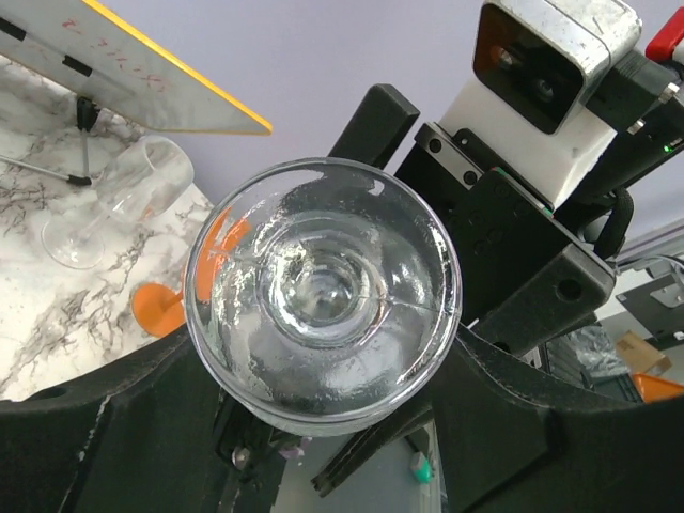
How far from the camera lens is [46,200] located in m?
0.477

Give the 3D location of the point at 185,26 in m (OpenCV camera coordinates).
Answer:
(-0.240, -0.353, 0.621)

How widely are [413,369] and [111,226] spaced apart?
1.817ft

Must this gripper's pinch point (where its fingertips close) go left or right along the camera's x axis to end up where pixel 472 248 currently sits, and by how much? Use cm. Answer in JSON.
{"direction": "right", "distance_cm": 5.8}

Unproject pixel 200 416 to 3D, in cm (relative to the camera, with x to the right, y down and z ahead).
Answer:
(-3.8, 4.0, 10.9)

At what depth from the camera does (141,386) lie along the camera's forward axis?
79mm

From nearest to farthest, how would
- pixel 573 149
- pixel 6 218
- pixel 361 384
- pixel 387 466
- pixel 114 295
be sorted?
pixel 361 384 < pixel 573 149 < pixel 6 218 < pixel 114 295 < pixel 387 466

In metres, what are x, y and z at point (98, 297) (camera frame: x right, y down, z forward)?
(-0.284, 0.041, 0.479)

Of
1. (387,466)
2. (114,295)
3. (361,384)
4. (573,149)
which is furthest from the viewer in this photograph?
(387,466)

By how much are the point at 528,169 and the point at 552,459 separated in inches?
5.19

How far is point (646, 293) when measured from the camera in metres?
0.734

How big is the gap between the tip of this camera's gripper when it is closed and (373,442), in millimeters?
72

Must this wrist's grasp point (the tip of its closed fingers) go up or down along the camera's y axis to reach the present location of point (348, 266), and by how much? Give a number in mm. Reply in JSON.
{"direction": "up", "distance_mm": 18}

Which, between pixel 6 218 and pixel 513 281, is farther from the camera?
pixel 6 218

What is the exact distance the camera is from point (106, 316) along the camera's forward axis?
47.5 cm

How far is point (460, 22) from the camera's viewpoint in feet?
1.870

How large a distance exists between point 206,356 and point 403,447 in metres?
0.864

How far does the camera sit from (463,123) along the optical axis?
0.174 metres

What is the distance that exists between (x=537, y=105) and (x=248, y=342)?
126mm

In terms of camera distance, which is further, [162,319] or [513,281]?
[162,319]

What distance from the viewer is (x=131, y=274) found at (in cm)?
53.0

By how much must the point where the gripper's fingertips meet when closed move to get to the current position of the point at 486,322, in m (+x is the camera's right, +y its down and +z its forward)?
(0.059, 0.003, 0.005)

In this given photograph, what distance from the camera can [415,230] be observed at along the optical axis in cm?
9.2

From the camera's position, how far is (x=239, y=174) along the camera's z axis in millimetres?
748

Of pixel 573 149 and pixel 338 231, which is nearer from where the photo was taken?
pixel 338 231

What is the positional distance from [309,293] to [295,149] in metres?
0.653

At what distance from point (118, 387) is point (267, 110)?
662mm
